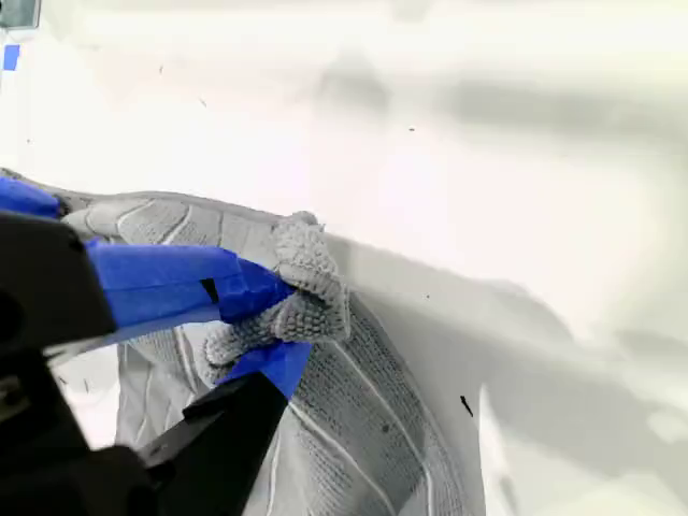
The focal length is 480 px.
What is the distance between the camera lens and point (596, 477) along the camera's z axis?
169 millimetres

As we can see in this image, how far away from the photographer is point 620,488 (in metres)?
0.165

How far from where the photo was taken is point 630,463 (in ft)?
0.538

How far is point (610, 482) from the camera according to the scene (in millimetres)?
167

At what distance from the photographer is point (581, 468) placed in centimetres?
17.2
